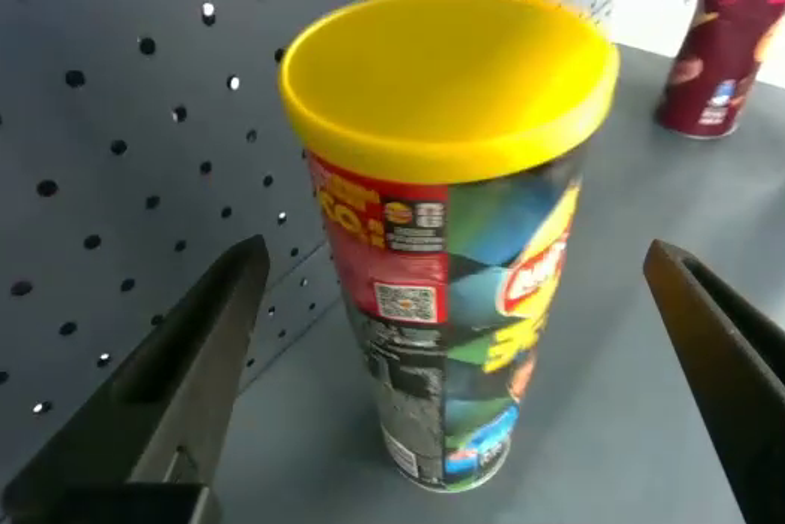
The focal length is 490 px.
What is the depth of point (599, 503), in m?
0.231
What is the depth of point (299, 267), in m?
0.270
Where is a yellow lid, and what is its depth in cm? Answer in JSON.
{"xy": [445, 90], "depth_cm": 9.3}
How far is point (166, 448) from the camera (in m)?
0.074
